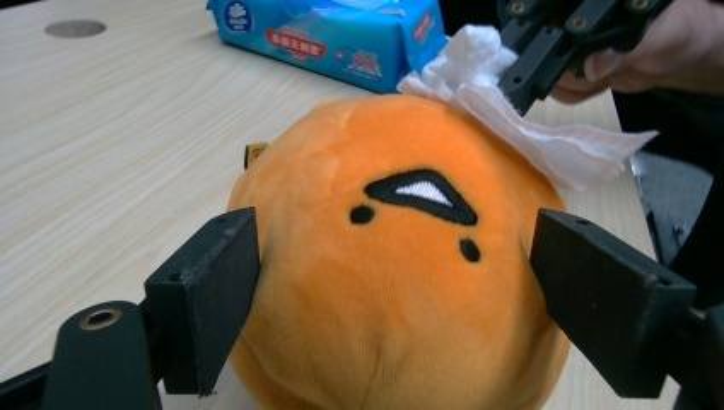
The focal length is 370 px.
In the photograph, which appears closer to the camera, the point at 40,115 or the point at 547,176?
the point at 547,176

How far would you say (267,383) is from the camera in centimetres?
8.2

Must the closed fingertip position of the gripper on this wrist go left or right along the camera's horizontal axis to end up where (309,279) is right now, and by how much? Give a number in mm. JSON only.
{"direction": "left", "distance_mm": 21}

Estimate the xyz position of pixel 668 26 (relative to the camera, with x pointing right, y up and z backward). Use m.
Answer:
(0.152, 0.089, -0.182)

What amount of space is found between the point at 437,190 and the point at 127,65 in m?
0.338

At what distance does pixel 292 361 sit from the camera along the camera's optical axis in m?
0.075

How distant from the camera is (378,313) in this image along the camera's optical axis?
2.88 inches

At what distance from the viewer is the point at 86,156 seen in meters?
0.229

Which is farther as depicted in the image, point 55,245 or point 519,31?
point 55,245

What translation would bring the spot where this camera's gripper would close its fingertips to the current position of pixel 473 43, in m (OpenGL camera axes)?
(0.031, 0.066, -0.020)

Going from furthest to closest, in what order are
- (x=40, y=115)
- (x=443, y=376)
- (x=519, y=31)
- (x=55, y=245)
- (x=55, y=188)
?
(x=40, y=115)
(x=55, y=188)
(x=55, y=245)
(x=519, y=31)
(x=443, y=376)

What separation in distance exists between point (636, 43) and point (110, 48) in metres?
0.397

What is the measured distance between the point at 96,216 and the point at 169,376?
17.4 centimetres

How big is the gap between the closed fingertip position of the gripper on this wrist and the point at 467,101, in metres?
0.046

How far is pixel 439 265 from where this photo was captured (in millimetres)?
78

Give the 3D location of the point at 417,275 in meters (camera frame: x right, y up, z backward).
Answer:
(0.011, -0.014, -0.076)

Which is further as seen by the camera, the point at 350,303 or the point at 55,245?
the point at 55,245

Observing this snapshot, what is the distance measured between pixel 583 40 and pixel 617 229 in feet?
0.481

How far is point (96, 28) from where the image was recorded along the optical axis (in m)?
0.363

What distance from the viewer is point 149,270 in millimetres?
177

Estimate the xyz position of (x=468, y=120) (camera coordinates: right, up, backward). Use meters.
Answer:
(0.034, 0.027, -0.118)

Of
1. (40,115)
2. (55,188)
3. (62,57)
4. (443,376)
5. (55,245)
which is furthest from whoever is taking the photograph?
(62,57)

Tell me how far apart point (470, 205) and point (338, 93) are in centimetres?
26.2

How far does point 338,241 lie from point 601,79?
0.217 meters

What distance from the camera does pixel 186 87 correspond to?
30.1cm

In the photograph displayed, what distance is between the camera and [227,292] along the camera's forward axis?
0.233 ft

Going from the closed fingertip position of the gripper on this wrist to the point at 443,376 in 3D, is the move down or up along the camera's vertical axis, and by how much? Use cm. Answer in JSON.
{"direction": "down", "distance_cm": 2.4}
